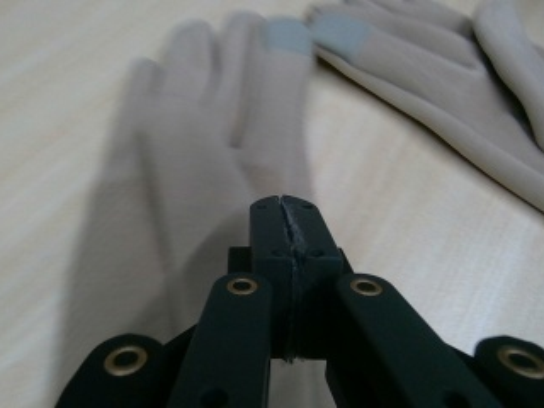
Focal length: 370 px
Tell me the distance between the spot at (430, 259) and the spot at (220, 28). (Unit: cm) Leave out the unit.
15.0
what is distance of the spot at (220, 28) to the camera
(Unit: cm) Leave out the unit.
19.0
Estimate how far from the lens the spot at (153, 279) is. (Unit: cm) Leave out the unit.
13.1
Calculate the distance from the spot at (359, 267) to the spot at (495, 223). (Unit: cm) Leave out the unit.
6.3
For this image, determine the depth of the spot at (206, 192). (Unit: cm) Leave out the unit.
13.3
How far does the spot at (153, 279) sit from the spot at (335, 45) in cm? Leave out the unit.
13.7
